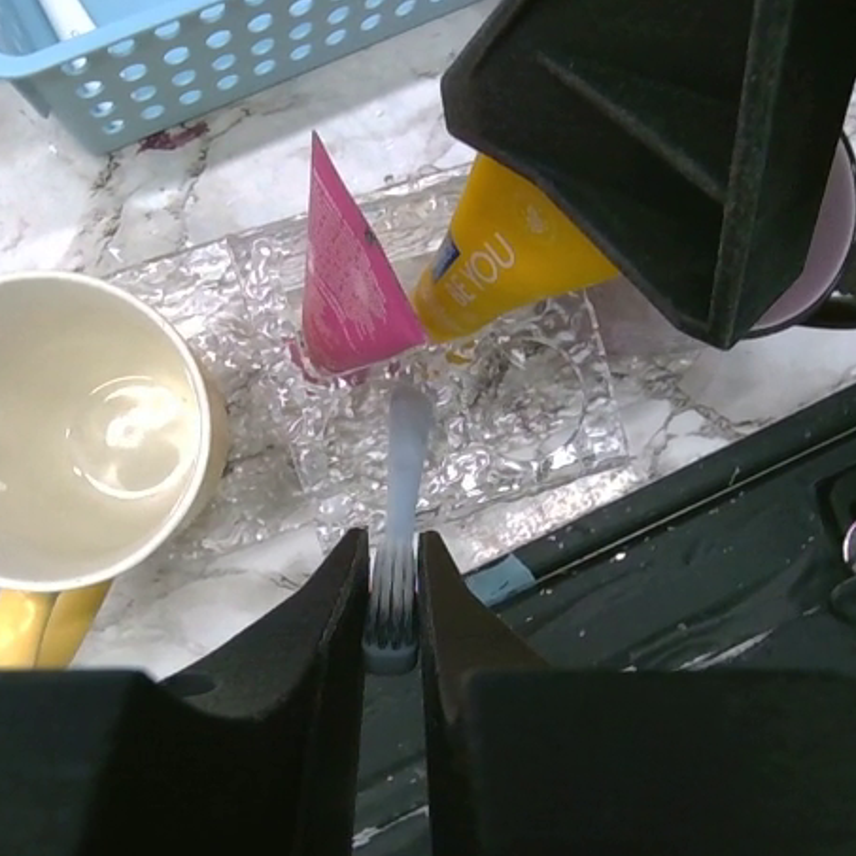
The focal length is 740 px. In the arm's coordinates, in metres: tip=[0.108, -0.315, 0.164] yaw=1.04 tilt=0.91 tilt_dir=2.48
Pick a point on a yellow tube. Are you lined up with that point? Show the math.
Yellow tube: pixel (507, 274)
Going straight down, the gripper lands at: (394, 549)
Gap right in the image ~ 0.034 m
Gap up in the image ~ 0.068 m
Image right, in the arm's axes = (cos(yaw), sin(yaw)) = (cos(1.04), sin(1.04)) = (0.506, 0.862)
Image up, in the arm's axes = (-sin(yaw), cos(yaw)) = (-0.862, 0.506)
Move = gap right * image right + gap up * image up = 0.034 * (0.506, 0.862) + 0.068 * (-0.862, 0.506) = (-0.041, 0.064) m
New position = tip + move = (0.108, -0.315) + (-0.041, 0.064) = (0.067, -0.251) m
Distance to move = sqrt((-0.041)**2 + 0.064**2) = 0.076 m
Lined up (within 0.02 m)? 0.076 >= 0.02, so no
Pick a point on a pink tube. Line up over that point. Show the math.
Pink tube: pixel (346, 274)
Going straight down, the gripper lands at: (394, 549)
Gap right in the image ~ -0.009 m
Gap up in the image ~ 0.060 m
Image right, in the arm's axes = (cos(yaw), sin(yaw)) = (cos(1.04), sin(1.04)) = (0.506, 0.862)
Image up, in the arm's axes = (-sin(yaw), cos(yaw)) = (-0.862, 0.506)
Move = gap right * image right + gap up * image up = -0.009 * (0.506, 0.862) + 0.060 * (-0.862, 0.506) = (-0.056, 0.023) m
New position = tip + move = (0.108, -0.315) + (-0.056, 0.023) = (0.052, -0.292) m
Distance to move = sqrt((-0.056)**2 + 0.023**2) = 0.061 m
Lined up before moving (within 0.02 m)? 0.061 >= 0.02, so no
